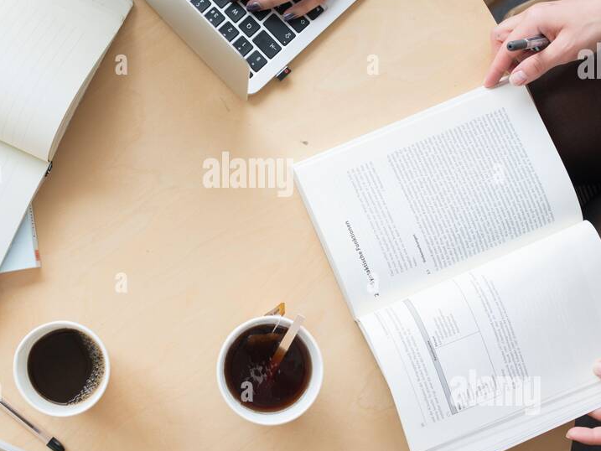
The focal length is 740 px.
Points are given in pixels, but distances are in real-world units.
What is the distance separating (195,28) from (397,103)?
0.26 meters

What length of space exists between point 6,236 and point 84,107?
18 centimetres

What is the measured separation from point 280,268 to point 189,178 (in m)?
0.15

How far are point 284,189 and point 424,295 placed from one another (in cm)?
21

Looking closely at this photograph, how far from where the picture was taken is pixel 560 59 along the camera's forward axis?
92 cm

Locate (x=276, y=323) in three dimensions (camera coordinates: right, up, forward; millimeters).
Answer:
(-28, -109, 829)

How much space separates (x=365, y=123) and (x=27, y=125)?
0.40 m

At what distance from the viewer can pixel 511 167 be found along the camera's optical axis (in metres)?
0.90

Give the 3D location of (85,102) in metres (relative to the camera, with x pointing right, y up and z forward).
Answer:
(-0.26, 0.15, 0.88)

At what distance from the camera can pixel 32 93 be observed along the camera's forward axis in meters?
0.82

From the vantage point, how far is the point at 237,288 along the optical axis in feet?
2.89

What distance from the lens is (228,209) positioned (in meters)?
0.89

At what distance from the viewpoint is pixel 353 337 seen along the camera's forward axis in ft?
2.91

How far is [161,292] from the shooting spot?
2.86ft

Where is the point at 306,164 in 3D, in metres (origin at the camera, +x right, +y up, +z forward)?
(0.01, 0.07, 0.88)

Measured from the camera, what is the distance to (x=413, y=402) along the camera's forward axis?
0.85 m

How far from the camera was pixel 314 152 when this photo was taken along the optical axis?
2.96 feet

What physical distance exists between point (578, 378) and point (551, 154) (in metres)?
0.26
